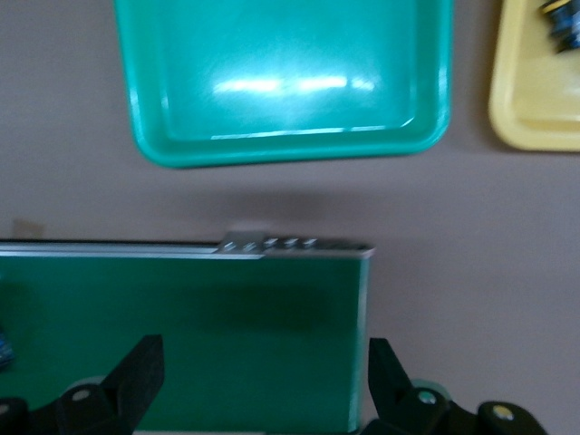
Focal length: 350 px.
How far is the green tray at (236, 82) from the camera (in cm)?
27.3
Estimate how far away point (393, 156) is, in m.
0.305
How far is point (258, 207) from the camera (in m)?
0.316
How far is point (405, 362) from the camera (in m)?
0.346
